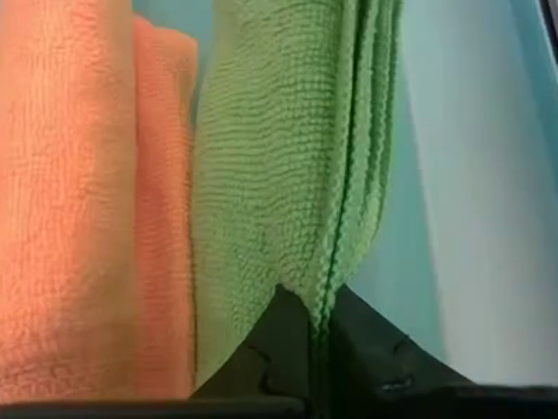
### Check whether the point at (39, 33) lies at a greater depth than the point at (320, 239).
yes

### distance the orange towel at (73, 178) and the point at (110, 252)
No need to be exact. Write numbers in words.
twenty-three millimetres

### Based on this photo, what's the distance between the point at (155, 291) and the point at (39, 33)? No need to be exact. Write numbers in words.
eighty-eight millimetres

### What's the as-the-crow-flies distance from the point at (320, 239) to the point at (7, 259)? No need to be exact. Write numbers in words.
eighty-one millimetres

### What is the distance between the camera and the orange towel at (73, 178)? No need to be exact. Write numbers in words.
one hundred twenty-eight millimetres

